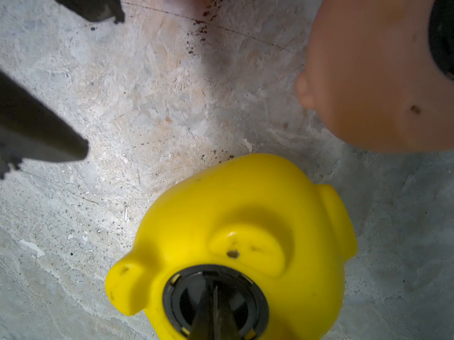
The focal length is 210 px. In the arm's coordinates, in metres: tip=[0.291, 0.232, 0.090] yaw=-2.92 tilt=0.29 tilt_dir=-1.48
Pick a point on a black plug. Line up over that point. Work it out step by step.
Black plug: pixel (187, 300)
Going straight down, the gripper lands at: (206, 226)
Offset right in the picture: about -0.010 m
Offset up in the picture: about 0.001 m
Picture right, in the arm's axes = (cos(yaw), sin(yaw)) = (cos(-2.92), sin(-2.92)) = (-0.976, -0.220)
Picture up, in the arm's axes = (-sin(yaw), cos(yaw)) = (0.220, -0.976)
Move = offset right * picture right + offset up * picture up = -0.010 * (-0.976, -0.220) + 0.001 * (0.220, -0.976) = (0.010, 0.001) m
Target = tip + move = (0.291, 0.232) + (0.010, 0.001) = (0.301, 0.233) m
Length of the move = sqrt(0.010^2 + 0.001^2) = 0.010 m
Already lined up (within 0.02 m)? 0.010 < 0.02, so yes
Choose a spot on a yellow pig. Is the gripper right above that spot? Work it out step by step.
Yellow pig: pixel (229, 224)
Going straight down, the gripper lands at: (206, 226)
Offset right in the picture: about 0.007 m
Offset up in the picture: about 0.039 m
Picture right, in the arm's axes = (cos(yaw), sin(yaw)) = (cos(-2.92), sin(-2.92)) = (-0.976, -0.220)
Picture up, in the arm's axes = (-sin(yaw), cos(yaw)) = (0.220, -0.976)
Move = offset right * picture right + offset up * picture up = 0.007 * (-0.976, -0.220) + 0.039 * (0.220, -0.976) = (0.002, -0.040) m
Target = tip + move = (0.291, 0.232) + (0.002, -0.040) = (0.293, 0.192) m
Length of the move = sqrt(0.002^2 + (-0.040)^2) = 0.040 m
Lined up (within 0.02 m)? 0.040 >= 0.02, so no
